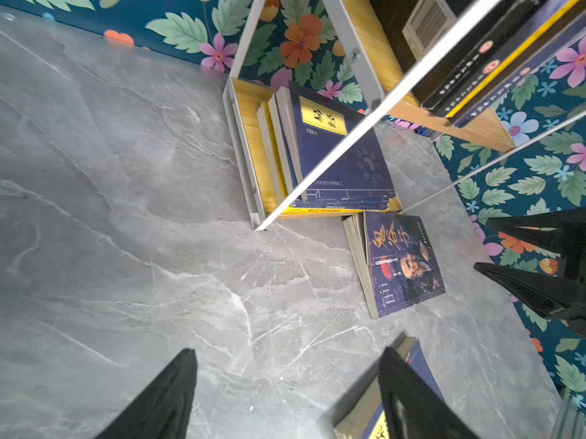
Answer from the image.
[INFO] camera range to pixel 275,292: 29.2 cm.
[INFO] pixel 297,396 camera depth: 26.0 cm.
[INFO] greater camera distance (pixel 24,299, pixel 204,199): Pixel 204,199.
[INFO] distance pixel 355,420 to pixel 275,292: 15.5 cm.
